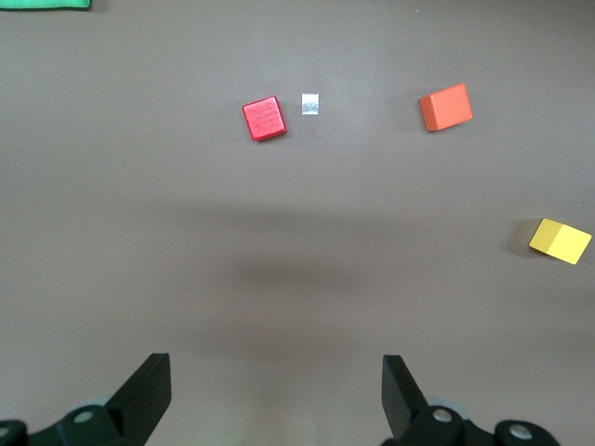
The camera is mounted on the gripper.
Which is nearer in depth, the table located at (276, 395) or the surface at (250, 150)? The surface at (250, 150).
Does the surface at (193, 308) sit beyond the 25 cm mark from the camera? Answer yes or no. Yes.
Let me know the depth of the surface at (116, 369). 64.1 cm.
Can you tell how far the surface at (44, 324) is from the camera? 62.1 cm.
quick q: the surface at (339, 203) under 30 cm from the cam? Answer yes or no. No.
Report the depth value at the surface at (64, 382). 65.0 cm.
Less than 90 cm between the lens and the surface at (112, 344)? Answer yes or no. Yes.
